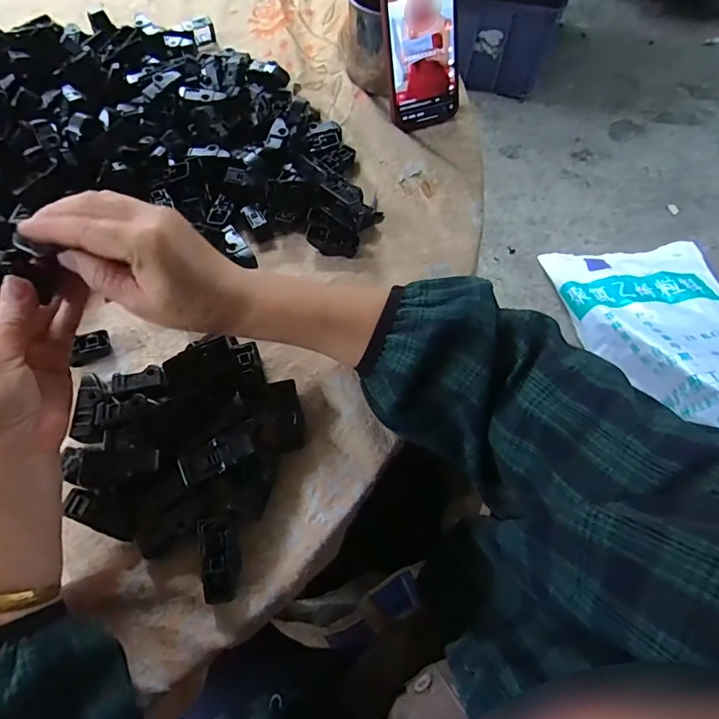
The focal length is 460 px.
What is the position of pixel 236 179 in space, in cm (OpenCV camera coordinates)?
(-11.2, -16.4, 40.8)

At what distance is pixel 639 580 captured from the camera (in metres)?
0.221

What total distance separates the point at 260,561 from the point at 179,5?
0.689 m

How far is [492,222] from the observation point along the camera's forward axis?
5.071 ft

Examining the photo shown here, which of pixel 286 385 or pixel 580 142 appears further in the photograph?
pixel 580 142

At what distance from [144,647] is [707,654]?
0.295 meters

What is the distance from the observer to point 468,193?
0.448 meters

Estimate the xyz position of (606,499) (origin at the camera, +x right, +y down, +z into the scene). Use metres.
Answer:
(0.128, 0.072, 0.249)

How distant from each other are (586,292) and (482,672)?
116.5 centimetres

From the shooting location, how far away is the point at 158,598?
0.999 ft

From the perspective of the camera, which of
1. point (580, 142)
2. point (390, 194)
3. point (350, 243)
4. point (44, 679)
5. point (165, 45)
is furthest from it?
point (580, 142)

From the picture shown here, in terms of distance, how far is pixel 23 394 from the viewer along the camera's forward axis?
0.254 m

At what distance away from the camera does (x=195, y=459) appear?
300 millimetres

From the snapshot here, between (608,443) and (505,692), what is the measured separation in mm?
152

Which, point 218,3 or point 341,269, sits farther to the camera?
point 218,3

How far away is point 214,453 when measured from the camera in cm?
30.3

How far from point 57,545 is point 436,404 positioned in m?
0.247

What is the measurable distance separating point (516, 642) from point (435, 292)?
0.238 metres

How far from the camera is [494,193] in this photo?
1.642m

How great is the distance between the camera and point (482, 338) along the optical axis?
302 millimetres

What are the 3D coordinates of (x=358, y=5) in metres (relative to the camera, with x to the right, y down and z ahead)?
(-0.001, -0.363, 0.450)

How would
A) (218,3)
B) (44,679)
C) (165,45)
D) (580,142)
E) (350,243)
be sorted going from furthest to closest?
(580,142) > (218,3) > (165,45) > (350,243) > (44,679)

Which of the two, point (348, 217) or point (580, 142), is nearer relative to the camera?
point (348, 217)
